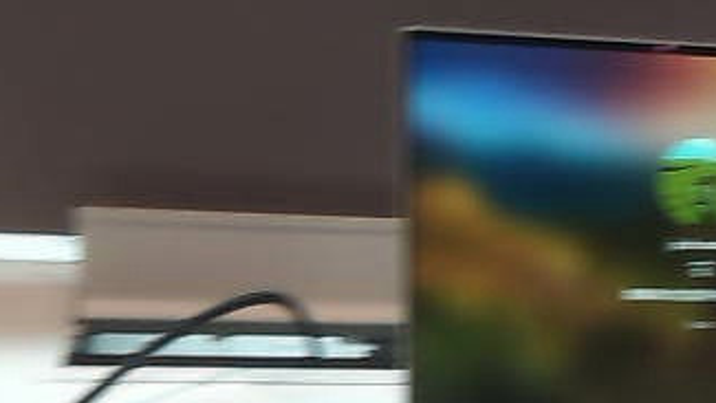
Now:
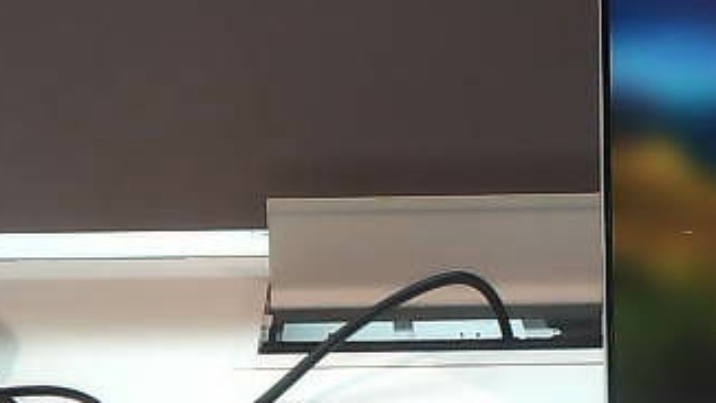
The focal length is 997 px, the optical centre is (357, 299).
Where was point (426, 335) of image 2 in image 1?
[236, 351]
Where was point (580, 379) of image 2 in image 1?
[383, 399]
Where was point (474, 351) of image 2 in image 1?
[282, 368]
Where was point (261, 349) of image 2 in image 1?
[68, 360]
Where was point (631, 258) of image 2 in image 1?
[427, 288]
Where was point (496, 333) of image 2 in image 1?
[307, 351]
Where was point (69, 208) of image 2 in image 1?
out of view
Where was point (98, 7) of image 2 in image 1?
out of view
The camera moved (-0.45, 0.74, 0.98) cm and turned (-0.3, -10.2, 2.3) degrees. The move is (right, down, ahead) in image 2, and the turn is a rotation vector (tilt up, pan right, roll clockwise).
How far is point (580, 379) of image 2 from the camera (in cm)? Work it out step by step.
Match in image 1: (383, 399)
Lens distortion: small
Corrected for the turn = (383, 399) rotated by (0.3, 10.2, -2.3) degrees = (567, 391)
Parallax in x = 567 - 580 = -13 px
Pixels from centre = 567 - 357 = 210 px
Depth = (focal length * move right - pixels from centre * move ahead) / parallax = (997 * (-0.45) - 210 * 0.98) / (-13) = (-448.65 - 205.8) / (-13) = -654.45 / (-13) = 50.3 cm
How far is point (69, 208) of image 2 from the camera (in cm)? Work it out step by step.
Match in image 1: out of view, so can't triangulate
Depth by eye ~ 62.5 cm
